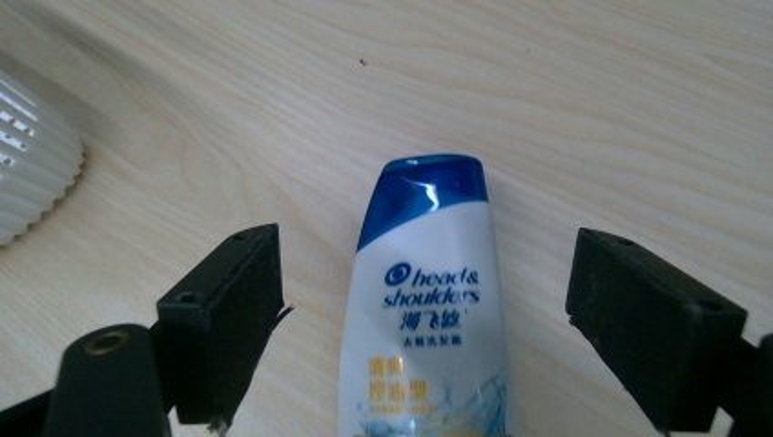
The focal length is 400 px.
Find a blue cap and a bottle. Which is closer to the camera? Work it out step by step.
Blue cap: at (427, 182), depth ≈ 14.8 cm
Bottle: at (425, 368), depth ≈ 12.5 cm
Comparison: 12.5 < 14.8
Answer: bottle
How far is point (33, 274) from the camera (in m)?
0.18
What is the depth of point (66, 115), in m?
0.21
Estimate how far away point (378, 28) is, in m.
0.22
